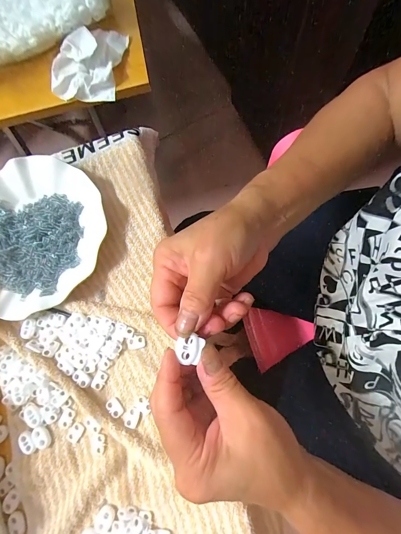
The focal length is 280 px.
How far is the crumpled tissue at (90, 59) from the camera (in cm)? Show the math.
Opposite edges: (52, 61), (121, 61)
Real span ≈ 9.1 cm
Span in the image = 121 - 52 = 69 px
Distance = focal length * real span / span in the image = 280 * 9.1 / 69 = 36.9 cm
